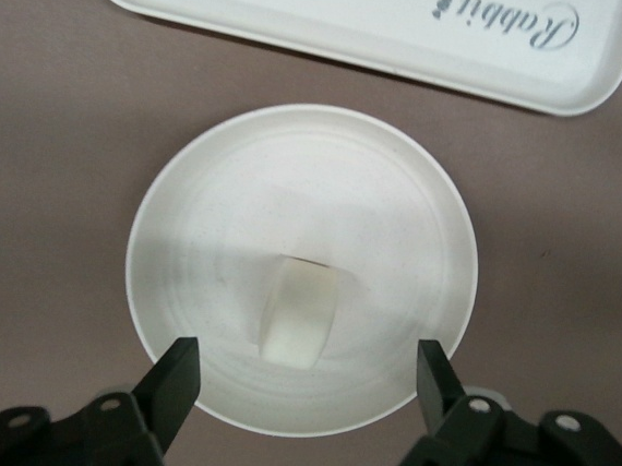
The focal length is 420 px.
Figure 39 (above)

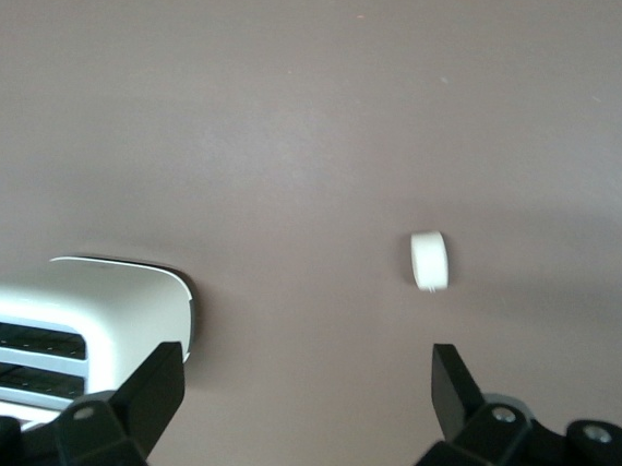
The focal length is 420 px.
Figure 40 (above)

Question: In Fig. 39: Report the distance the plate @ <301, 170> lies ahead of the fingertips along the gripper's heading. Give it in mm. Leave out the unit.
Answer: 88

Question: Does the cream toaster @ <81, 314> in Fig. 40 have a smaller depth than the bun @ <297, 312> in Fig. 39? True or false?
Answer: false

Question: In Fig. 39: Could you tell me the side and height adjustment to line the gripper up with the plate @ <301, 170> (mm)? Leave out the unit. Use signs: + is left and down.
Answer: (9, -77)

